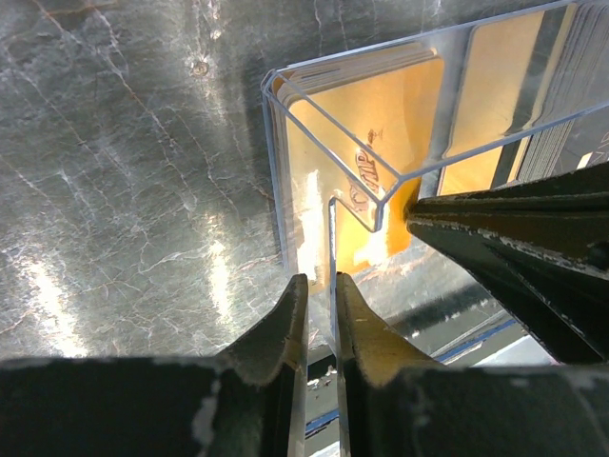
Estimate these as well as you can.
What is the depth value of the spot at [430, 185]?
Around 0.188m
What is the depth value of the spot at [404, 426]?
Around 0.030m
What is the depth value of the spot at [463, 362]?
Around 0.380m
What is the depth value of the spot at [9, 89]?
Around 0.095m
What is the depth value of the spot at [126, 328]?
Around 0.157m
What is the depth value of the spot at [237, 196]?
Around 0.144m
